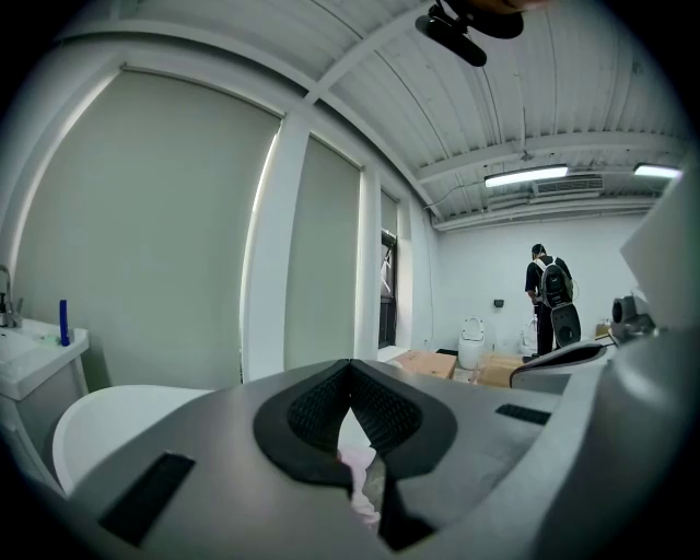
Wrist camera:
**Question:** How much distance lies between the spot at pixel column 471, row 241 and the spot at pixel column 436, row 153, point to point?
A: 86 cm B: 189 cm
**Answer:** B: 189 cm

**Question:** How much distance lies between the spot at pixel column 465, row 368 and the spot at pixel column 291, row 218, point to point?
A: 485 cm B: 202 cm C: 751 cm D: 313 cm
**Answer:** D: 313 cm

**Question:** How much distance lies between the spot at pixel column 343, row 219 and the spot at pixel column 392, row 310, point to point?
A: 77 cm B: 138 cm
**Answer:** B: 138 cm

